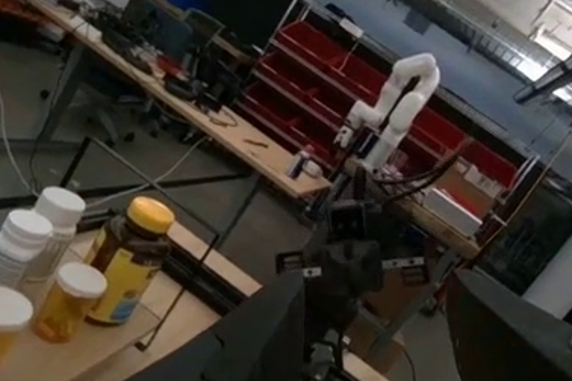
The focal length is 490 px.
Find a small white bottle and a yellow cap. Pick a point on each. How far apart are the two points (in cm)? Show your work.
Small white bottle: at (18, 244), depth ≈ 44.9 cm
Yellow cap: at (149, 213), depth ≈ 51.2 cm
Offset in the image plane ≈ 10.1 cm
Depth offset = 51.2 − 44.9 = 6.3 cm
Distance = √(offset in the image plane² + depth offset²) = √(10.1² + 6.3²) = 11.9 cm
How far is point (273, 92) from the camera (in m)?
4.46
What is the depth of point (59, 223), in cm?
50.4
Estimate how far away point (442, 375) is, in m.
3.25
